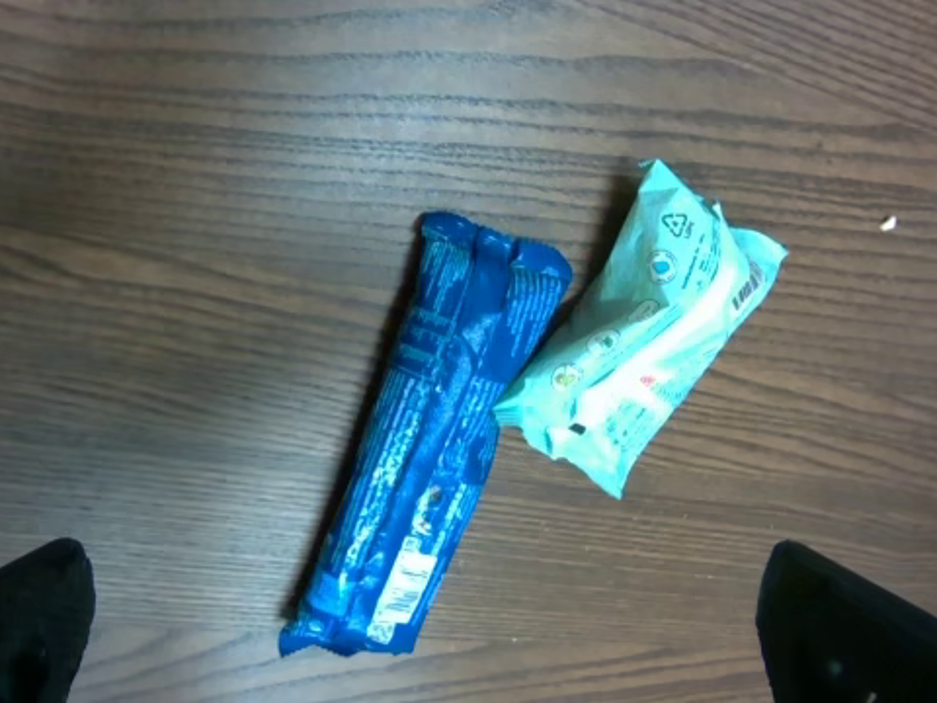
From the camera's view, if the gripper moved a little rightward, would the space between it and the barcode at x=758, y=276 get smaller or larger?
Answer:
Smaller
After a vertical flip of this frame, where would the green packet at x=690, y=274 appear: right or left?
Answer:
Right
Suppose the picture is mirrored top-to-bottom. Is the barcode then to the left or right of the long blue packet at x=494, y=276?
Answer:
Right
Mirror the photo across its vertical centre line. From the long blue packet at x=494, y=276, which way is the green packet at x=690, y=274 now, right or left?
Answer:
Left
